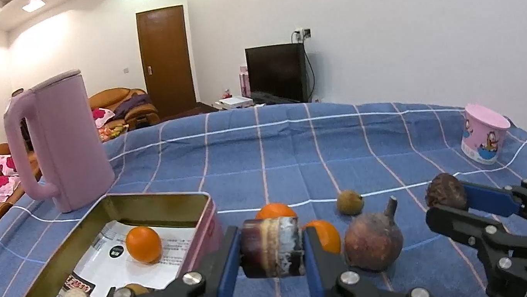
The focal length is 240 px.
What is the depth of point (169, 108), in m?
3.95
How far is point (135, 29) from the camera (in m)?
3.01
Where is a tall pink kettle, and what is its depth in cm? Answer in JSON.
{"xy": [72, 159], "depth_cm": 27.4}
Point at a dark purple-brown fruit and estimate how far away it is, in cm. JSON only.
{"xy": [373, 238], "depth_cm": 16.1}
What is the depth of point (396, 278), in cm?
16.2
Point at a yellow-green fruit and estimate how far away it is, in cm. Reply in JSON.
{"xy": [350, 203], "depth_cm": 23.5}
